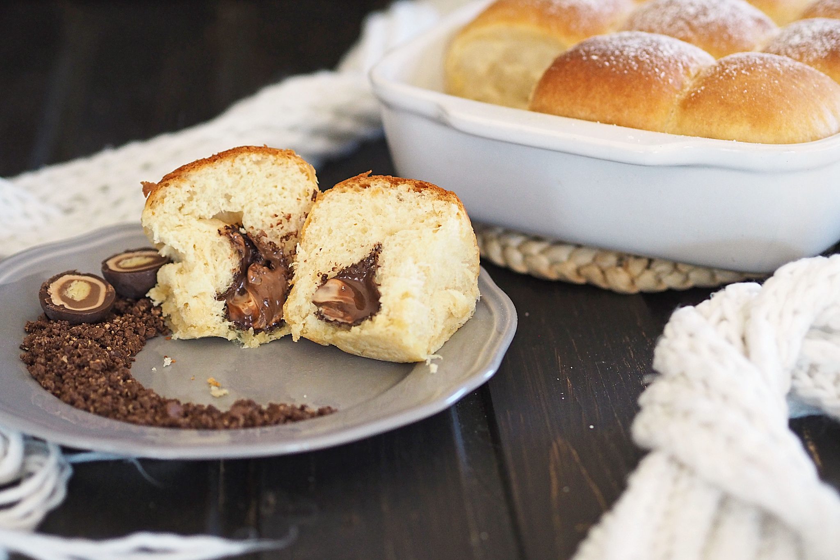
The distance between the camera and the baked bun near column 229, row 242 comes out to 449 mm.
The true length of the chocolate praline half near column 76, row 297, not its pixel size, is 27 mm.
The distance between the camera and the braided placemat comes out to 488 mm.
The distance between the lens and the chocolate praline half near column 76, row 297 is 442 mm.
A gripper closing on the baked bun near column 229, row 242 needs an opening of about 69 mm.
